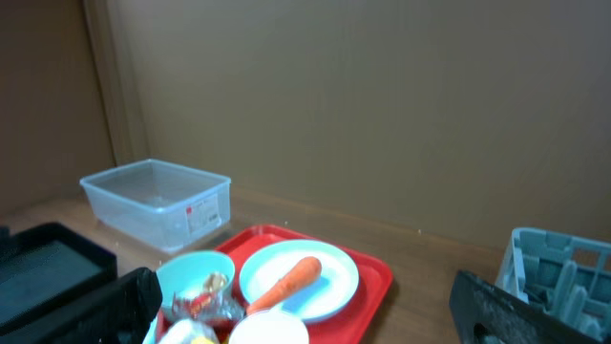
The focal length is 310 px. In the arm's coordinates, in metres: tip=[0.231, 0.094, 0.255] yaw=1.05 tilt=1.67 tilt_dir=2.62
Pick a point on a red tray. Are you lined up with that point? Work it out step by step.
Red tray: at (342, 329)
Going straight down, the gripper lands: below the image
Offset right in the image ≈ 0.047 m
Offset up in the image ≈ 0.238 m
Image right, in the arm's axes = (cos(yaw), sin(yaw)) = (cos(1.05), sin(1.05)) = (0.498, 0.867)
Image up, in the arm's axes = (-sin(yaw), cos(yaw)) = (-0.867, 0.498)
Move = offset right · image right + offset up · image up = 0.047 · (0.498, 0.867) + 0.238 · (-0.867, 0.498) = (-0.183, 0.159) m
Target = tip + move = (0.231, 0.094) + (-0.183, 0.159) = (0.048, 0.253) m
Distance to move = √((-0.183)² + 0.159²) = 0.242 m
Lined up (within 0.02 m)? 0.242 ≥ 0.02, so no
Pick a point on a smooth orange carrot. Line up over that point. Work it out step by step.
Smooth orange carrot: at (304, 273)
Going straight down, the gripper lands: below the image
Offset right in the image ≈ -0.003 m
Offset up in the image ≈ 0.300 m
Image right, in the arm's axes = (cos(yaw), sin(yaw)) = (cos(1.05), sin(1.05)) = (0.498, 0.867)
Image up, in the arm's axes = (-sin(yaw), cos(yaw)) = (-0.867, 0.498)
Move = offset right · image right + offset up · image up = -0.003 · (0.498, 0.867) + 0.300 · (-0.867, 0.498) = (-0.262, 0.147) m
Target = tip + move = (0.231, 0.094) + (-0.262, 0.147) = (-0.031, 0.241) m
Distance to move = √((-0.262)² + 0.147²) = 0.300 m
Lined up to begin with (within 0.02 m)? 0.300 ≥ 0.02, so no
